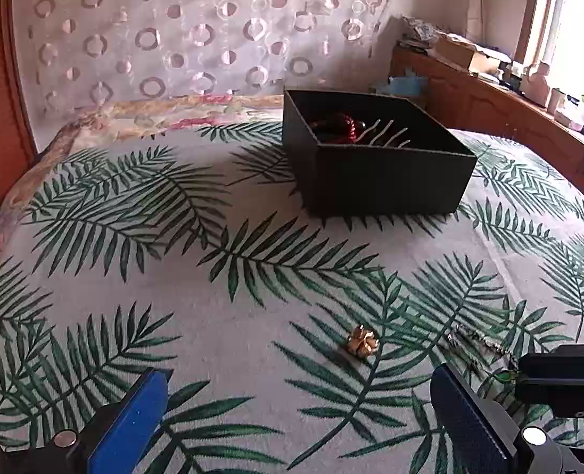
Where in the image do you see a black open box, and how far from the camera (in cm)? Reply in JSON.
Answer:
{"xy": [380, 164], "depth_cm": 20.8}

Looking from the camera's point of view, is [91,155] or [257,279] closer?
[257,279]

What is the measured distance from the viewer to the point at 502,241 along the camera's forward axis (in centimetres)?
23.2

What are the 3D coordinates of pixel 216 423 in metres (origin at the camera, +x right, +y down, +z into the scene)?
(-0.033, 0.079, 0.121)

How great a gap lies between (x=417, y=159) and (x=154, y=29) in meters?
1.987

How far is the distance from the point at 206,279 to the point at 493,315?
0.583 feet

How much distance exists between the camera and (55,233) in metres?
0.207

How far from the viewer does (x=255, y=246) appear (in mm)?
206

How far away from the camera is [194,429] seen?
11.8 cm

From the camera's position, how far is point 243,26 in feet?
5.519

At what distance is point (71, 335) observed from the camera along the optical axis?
14.5 cm

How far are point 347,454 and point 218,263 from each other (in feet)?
0.423

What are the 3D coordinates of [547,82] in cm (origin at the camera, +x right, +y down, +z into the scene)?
(126.4, -83.8, 114.3)

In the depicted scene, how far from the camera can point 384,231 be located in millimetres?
227

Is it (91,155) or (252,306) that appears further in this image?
(91,155)

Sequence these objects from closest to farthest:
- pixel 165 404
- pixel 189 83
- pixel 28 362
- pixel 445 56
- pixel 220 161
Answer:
pixel 165 404, pixel 28 362, pixel 220 161, pixel 445 56, pixel 189 83

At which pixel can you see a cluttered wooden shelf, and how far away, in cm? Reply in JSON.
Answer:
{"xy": [515, 111], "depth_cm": 119.9}

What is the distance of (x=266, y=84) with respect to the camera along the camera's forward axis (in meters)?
1.976

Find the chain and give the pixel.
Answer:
[479,340]

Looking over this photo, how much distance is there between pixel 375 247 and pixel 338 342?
79 mm
